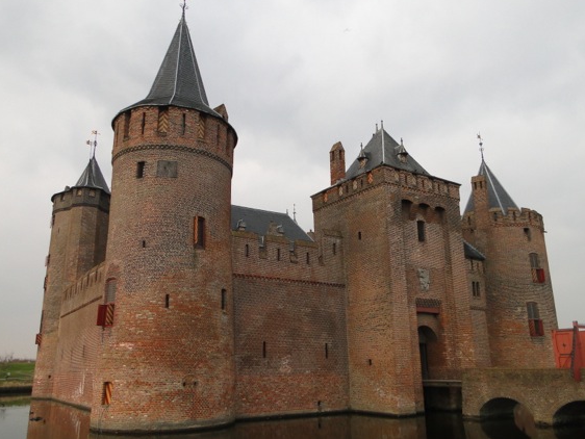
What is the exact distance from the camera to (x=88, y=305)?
24196 millimetres

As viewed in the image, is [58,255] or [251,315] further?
[58,255]

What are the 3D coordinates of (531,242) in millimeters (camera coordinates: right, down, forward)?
(13293, 1304, 28882)

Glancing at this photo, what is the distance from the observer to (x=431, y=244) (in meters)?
23.6

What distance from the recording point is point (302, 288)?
22768 millimetres

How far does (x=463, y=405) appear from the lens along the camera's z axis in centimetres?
2039

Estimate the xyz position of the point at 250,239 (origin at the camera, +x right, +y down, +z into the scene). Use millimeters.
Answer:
(-1770, 852, 21743)

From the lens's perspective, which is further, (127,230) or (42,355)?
(42,355)

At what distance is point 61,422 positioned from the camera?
1948 cm

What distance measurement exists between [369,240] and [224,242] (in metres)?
6.85

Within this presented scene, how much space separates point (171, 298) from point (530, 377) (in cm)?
1264

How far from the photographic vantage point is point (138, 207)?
60.7 ft

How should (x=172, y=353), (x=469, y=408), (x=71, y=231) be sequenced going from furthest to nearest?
(x=71, y=231) > (x=469, y=408) > (x=172, y=353)

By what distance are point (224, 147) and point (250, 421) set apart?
417 inches

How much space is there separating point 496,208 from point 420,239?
28.1ft

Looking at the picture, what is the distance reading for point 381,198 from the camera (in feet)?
74.2

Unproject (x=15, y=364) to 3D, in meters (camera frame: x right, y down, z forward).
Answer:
(-29.70, 15.55, 55.35)

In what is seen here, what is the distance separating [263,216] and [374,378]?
31.6ft

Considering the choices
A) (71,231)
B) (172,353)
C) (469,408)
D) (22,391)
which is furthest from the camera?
(22,391)

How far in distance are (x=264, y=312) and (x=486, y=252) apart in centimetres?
1473

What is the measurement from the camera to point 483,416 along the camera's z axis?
65.2ft

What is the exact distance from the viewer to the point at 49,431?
17498 mm

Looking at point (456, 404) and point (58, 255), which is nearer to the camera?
point (456, 404)
